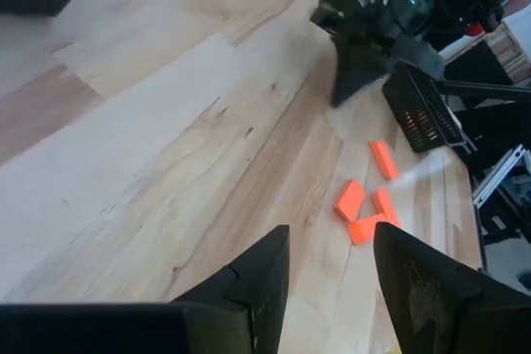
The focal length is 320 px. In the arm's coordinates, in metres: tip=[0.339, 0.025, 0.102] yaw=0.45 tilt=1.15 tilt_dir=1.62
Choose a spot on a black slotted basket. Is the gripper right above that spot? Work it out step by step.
Black slotted basket: pixel (430, 128)
Spot straight below the gripper: (190, 308)
Error right in the picture ≈ 0.292 m
Error up in the picture ≈ 0.310 m
Picture right, in the arm's axes = (cos(yaw), sin(yaw)) = (cos(0.45), sin(0.45)) = (0.900, 0.435)
Picture up, in the arm's axes = (-sin(yaw), cos(yaw)) = (-0.435, 0.900)
Move = error right × picture right + error up × picture up = 0.292 × (0.900, 0.435) + 0.310 × (-0.435, 0.900) = (0.128, 0.406) m
Goal = tip + move = (0.339, 0.025) + (0.128, 0.406) = (0.467, 0.431) m
Length of the move = √(0.128² + 0.406²) = 0.426 m
Lined up (within 0.02 m)? 0.426 ≥ 0.02, so no
